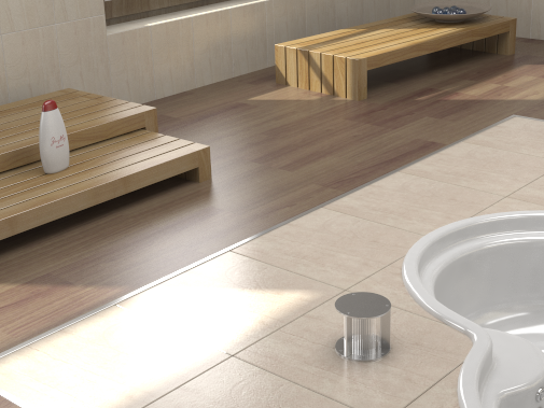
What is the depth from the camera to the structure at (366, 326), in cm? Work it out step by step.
Edge pixels: (362, 291), (362, 360)
Real size parallel to the image plane ~ 18.6 cm
Size in pixels = 360 - 291 = 69 px
Focal length ~ 960 px
Depth = focal length * real size / size in pixels = 960 * 18.6 / 69 = 258.8 cm
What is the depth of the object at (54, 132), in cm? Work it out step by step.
Edge pixels: (51, 99), (55, 173)
Real size parallel to the image plane ~ 28.0 cm
Size in pixels = sqrt((55 - 51)**2 + (173 - 99)**2) = 74 px
Depth = focal length * real size / size in pixels = 960 * 28.0 / 74 = 363.2 cm
